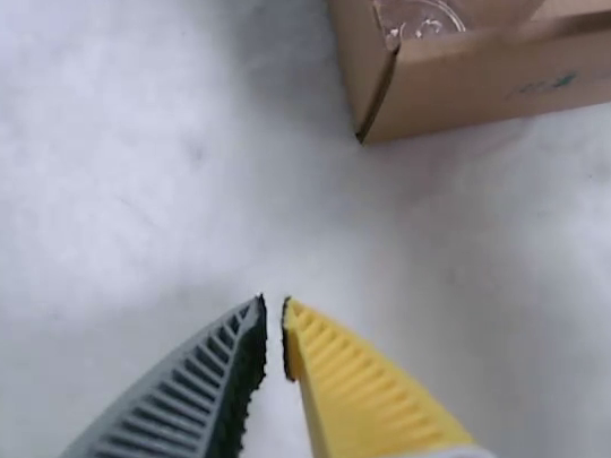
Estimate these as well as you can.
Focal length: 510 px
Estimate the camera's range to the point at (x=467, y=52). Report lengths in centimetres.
Depth: 10.4 centimetres.
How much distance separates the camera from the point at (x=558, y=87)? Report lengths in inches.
Looks like 5.4 inches.
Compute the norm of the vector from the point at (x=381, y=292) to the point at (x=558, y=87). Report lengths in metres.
It comes to 0.074 metres.
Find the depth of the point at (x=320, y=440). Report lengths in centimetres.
It's about 9.0 centimetres away.
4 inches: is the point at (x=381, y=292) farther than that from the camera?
Yes
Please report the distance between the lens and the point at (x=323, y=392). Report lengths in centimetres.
9.8 centimetres from the camera.
